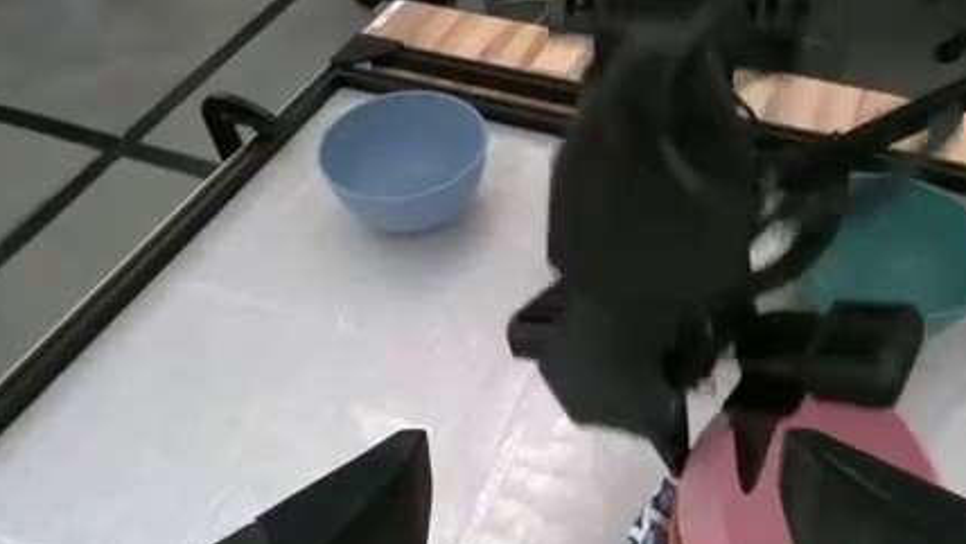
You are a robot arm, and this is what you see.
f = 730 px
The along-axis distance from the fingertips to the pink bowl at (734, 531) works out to 21.5 cm.
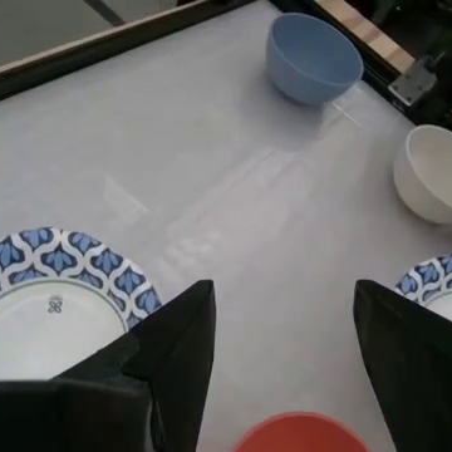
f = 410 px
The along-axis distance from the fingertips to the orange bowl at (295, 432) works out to 16.3 cm.
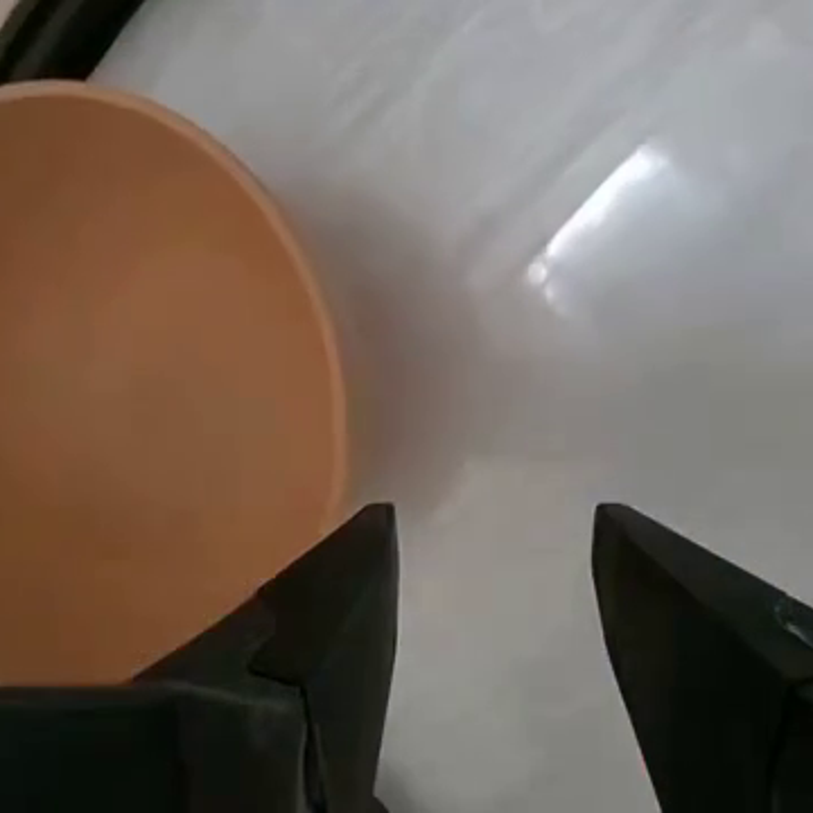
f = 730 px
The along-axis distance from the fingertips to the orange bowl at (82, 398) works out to 13.6 cm.
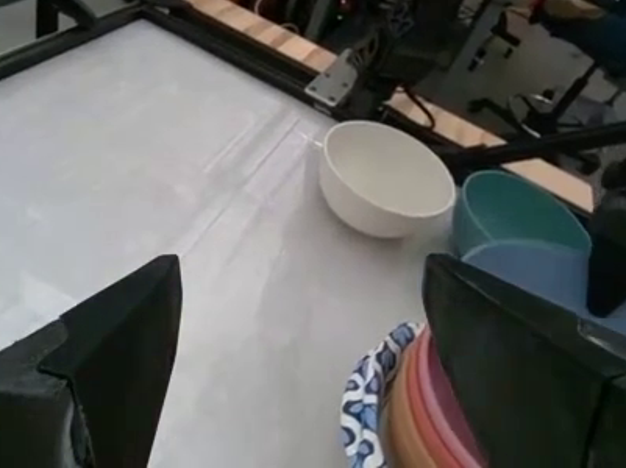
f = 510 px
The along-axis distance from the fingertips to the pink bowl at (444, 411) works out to 13.7 cm.
